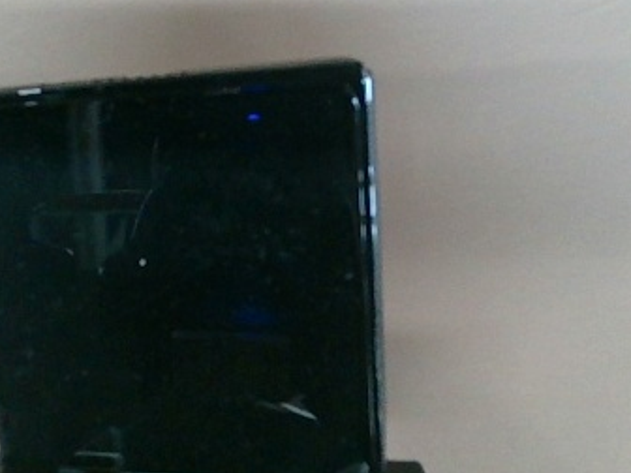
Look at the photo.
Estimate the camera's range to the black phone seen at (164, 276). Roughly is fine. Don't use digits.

twelve centimetres

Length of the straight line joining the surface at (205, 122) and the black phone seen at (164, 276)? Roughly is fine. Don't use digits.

three centimetres

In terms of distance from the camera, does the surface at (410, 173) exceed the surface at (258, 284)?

yes

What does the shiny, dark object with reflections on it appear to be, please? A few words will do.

A black device, possibly a phone

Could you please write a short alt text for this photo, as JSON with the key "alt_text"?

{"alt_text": "A slightly blurry close-up of a glossy black device with a rounded corner against a plain beige surface."}

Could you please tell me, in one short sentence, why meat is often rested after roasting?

Resting helps the meat keep its juices when it is sliced.

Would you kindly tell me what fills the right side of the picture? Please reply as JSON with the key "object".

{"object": "plain beige surface"}

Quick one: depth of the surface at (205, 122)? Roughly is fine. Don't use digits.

eleven centimetres

